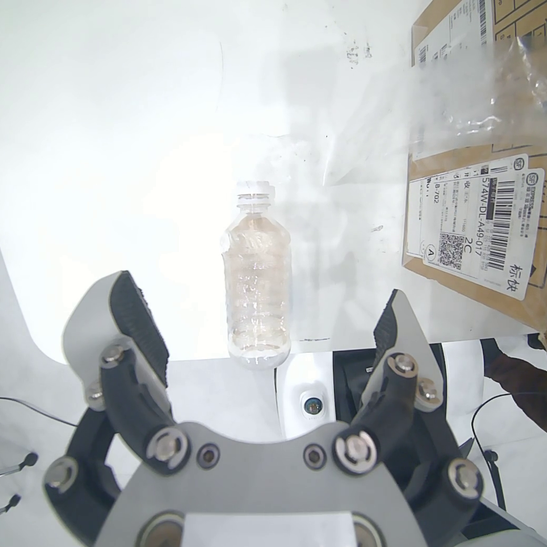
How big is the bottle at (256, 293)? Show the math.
Physical span: about 18.3 cm
Endpoints: (256, 181), (257, 368)
Span in the image = sqrt((257 - 256)^2 + (368 - 181)^2) = 187 px
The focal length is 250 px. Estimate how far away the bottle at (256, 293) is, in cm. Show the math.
Distance = focal length * physical span / span in the image = 250 * 18.3 / 187 = 24.5 cm
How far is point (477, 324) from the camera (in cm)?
30.6
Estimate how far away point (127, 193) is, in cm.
25.9
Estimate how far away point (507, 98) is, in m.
0.134
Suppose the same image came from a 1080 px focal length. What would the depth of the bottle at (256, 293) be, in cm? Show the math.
Distance = focal length * physical span / span in the image = 1080 * 18.3 / 187 = 105.7 cm
